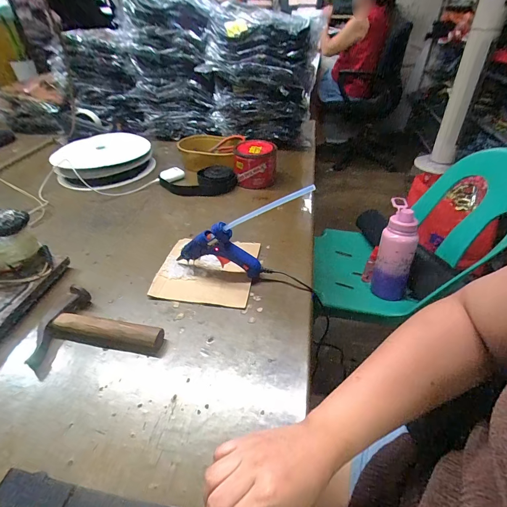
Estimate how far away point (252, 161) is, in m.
0.721
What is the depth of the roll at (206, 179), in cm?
75.7
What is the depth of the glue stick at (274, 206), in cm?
41.6
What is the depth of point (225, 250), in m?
0.480
